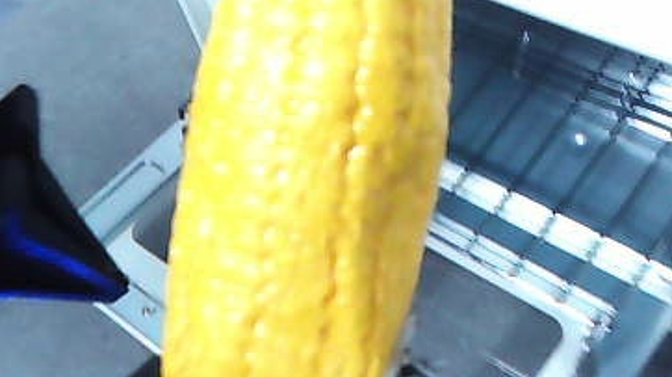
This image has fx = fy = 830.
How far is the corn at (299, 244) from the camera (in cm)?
10.3
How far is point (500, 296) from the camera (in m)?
0.453
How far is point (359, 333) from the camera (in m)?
0.099
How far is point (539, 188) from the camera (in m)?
0.439
